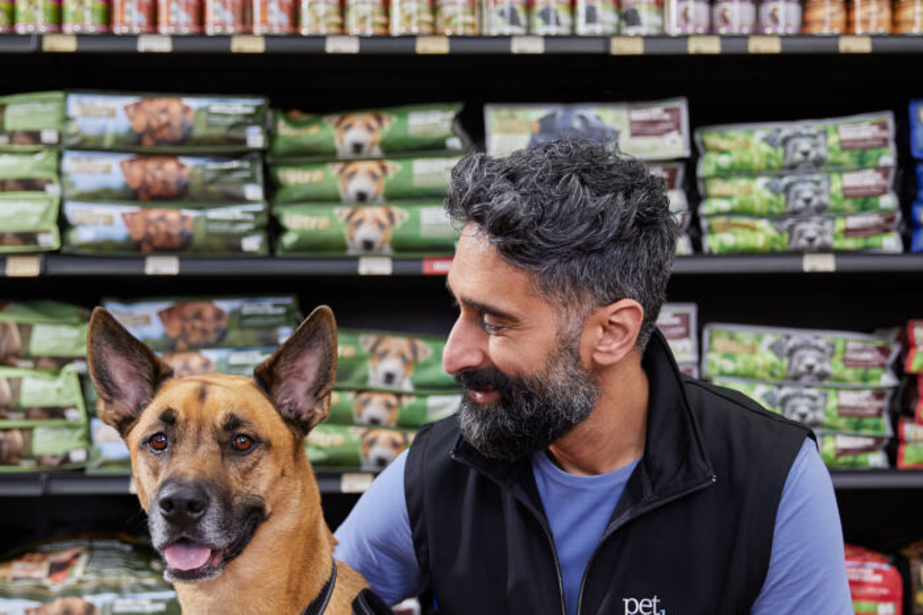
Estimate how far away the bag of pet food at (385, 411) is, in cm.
264.1
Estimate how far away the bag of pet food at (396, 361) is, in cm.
266.2
